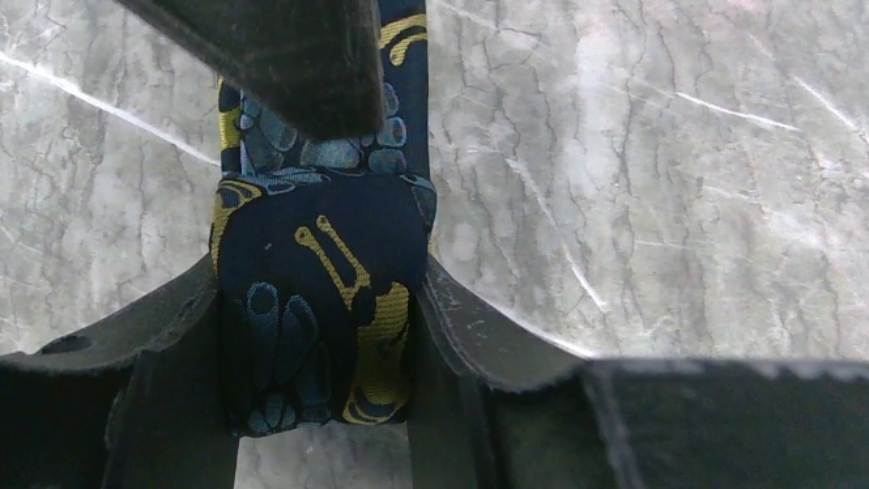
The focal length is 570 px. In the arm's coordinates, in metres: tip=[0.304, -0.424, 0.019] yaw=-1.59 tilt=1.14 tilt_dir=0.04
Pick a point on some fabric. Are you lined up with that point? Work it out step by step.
Fabric: pixel (326, 204)
Going straight down, the gripper lands at: (330, 244)
Offset right in the image ≈ 0.007 m
Offset up in the image ≈ 0.001 m
Image right, in the arm's axes = (cos(yaw), sin(yaw)) = (cos(-1.59), sin(-1.59)) = (-0.019, -1.000)
Image up, in the arm's axes = (-sin(yaw), cos(yaw)) = (1.000, -0.019)
Move = offset right × image right + offset up × image up = 0.007 × (-0.019, -1.000) + 0.001 × (1.000, -0.019) = (0.001, -0.007) m
Goal = tip + move = (0.304, -0.424) + (0.001, -0.007) = (0.305, -0.431) m
Distance to move = √(0.001² + (-0.007)²) = 0.007 m
Lined up (within 0.02 m)? 0.007 < 0.02, so yes
